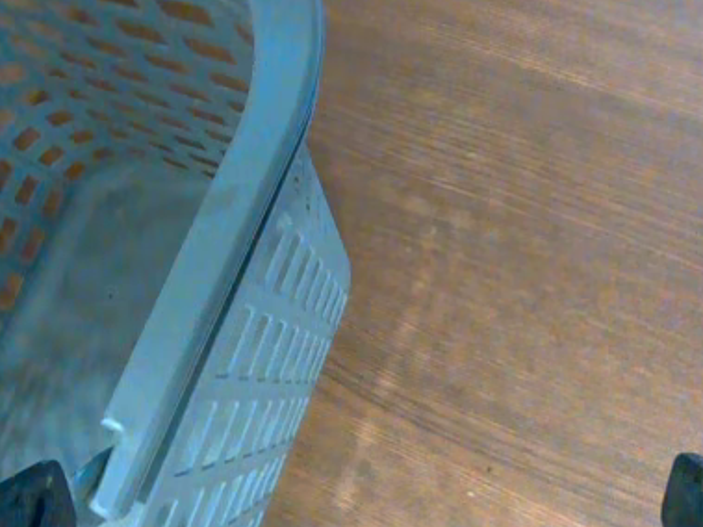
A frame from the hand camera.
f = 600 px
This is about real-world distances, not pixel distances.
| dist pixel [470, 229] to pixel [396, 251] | 6 cm |
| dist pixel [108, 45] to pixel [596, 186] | 32 cm |
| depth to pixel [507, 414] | 39 cm |
